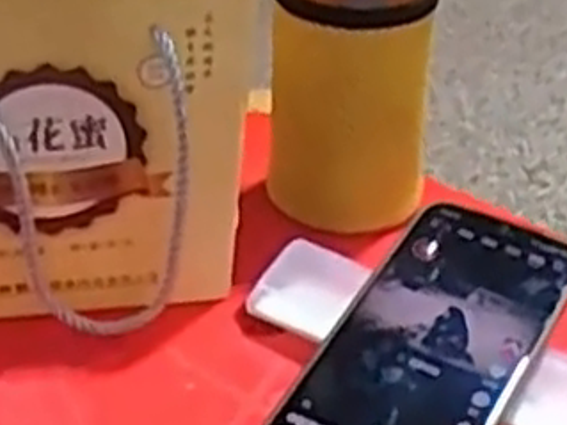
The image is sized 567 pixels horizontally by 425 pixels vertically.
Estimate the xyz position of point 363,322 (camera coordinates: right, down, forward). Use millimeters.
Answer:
(32, 44, 477)

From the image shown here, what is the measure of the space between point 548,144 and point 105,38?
3.919ft

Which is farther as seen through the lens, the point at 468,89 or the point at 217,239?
the point at 468,89

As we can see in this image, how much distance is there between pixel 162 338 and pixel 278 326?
4.9 cm

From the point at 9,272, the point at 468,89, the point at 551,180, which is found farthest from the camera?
the point at 468,89

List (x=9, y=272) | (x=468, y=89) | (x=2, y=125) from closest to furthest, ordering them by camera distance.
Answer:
(x=2, y=125), (x=9, y=272), (x=468, y=89)

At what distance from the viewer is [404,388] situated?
450 millimetres

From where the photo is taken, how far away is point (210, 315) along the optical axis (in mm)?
522

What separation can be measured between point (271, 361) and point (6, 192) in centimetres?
12.7

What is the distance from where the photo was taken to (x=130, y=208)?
0.485 m

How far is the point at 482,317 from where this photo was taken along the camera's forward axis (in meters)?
0.469

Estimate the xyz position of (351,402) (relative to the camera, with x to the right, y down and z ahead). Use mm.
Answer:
(25, 71, 450)

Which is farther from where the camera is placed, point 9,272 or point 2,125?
point 9,272

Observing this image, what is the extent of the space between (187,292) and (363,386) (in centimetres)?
10.2

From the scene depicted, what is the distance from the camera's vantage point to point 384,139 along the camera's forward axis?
0.546m

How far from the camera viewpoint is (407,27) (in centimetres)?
51.4

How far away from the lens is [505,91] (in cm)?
166.0

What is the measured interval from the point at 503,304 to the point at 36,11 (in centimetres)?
21.1

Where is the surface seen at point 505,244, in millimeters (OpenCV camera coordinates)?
(92, 13, 493)

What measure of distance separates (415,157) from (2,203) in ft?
0.624

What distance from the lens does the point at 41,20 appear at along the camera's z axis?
0.439m

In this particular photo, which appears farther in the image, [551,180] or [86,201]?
[551,180]

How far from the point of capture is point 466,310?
0.473 metres
